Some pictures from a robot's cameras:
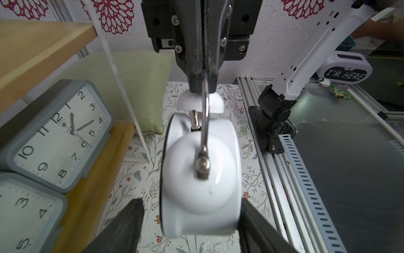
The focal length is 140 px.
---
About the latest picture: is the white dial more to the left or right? left
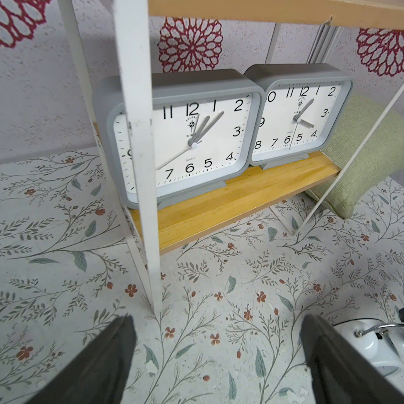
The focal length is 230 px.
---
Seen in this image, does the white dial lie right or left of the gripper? right
